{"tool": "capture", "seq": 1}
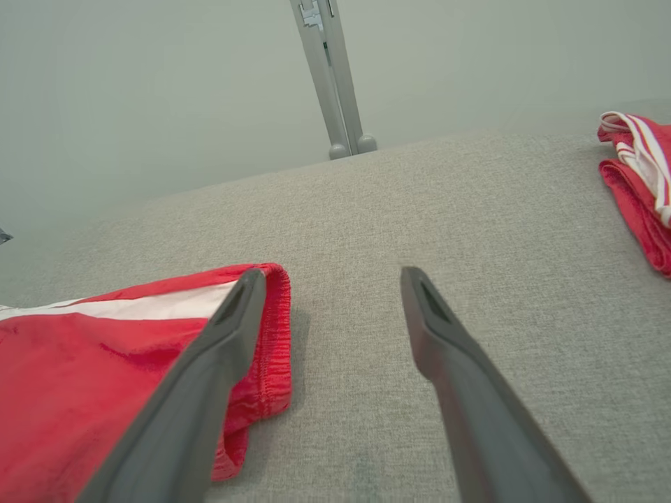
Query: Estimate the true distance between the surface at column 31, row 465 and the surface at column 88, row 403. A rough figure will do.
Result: 42 millimeters
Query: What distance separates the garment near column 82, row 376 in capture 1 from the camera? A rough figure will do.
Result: 234 millimeters
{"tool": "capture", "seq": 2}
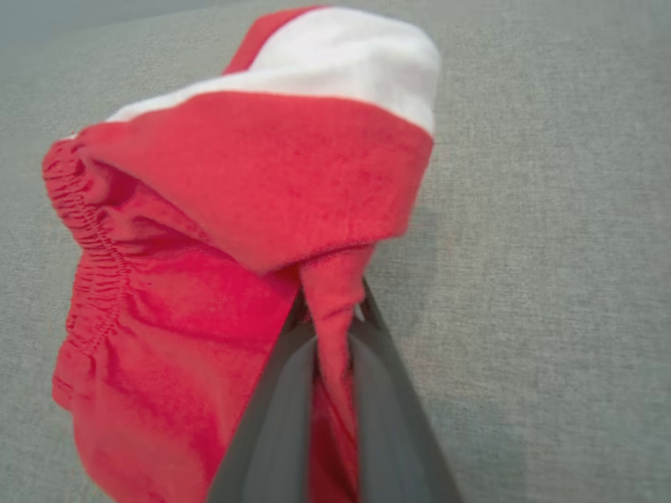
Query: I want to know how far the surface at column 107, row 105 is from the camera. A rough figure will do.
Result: 238 millimeters
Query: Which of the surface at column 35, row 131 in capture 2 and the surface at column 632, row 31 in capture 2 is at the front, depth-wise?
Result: the surface at column 632, row 31 in capture 2
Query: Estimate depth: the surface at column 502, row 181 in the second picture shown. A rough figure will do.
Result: 160 millimeters
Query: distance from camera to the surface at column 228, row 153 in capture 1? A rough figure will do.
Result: 734 millimeters
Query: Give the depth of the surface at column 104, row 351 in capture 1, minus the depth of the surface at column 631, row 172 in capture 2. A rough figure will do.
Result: 89 millimeters
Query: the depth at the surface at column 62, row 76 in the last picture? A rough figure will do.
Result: 273 millimeters
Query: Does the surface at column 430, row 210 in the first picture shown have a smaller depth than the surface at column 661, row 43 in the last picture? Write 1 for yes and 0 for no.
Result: 0
